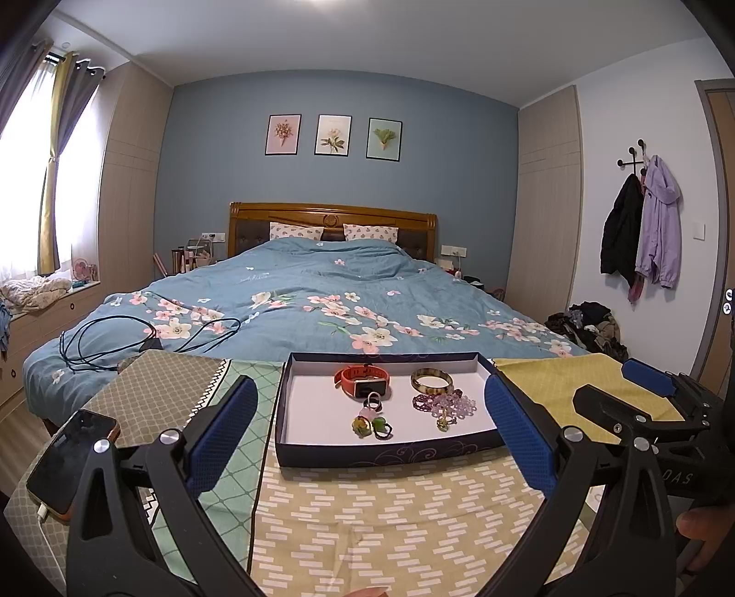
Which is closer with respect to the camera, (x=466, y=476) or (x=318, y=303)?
(x=466, y=476)

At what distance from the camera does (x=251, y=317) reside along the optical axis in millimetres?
759

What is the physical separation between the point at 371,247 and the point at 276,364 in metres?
1.736

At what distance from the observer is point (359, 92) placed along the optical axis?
2.089 metres

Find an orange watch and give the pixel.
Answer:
[363,379]

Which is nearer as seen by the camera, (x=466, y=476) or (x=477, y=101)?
(x=466, y=476)

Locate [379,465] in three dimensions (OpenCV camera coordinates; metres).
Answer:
(0.008, 0.161, 0.234)

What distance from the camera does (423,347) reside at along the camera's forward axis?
0.688 meters

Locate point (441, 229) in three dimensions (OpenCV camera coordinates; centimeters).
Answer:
(64.1, -60.1, 247.0)

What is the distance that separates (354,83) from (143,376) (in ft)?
8.933

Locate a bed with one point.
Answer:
[322, 294]

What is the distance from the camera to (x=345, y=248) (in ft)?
6.620

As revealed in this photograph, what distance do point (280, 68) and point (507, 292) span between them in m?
3.150

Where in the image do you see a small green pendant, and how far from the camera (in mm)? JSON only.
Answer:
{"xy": [442, 424], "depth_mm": 298}

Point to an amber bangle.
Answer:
(432, 380)

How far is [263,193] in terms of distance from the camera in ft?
7.338

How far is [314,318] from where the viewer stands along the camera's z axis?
2.360 ft

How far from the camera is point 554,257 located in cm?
193.9

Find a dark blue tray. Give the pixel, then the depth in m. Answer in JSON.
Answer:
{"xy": [391, 453], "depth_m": 0.230}

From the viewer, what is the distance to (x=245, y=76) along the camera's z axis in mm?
1913

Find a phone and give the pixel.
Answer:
[69, 464]

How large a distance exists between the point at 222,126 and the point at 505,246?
2.985 metres

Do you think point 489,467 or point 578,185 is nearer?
point 489,467
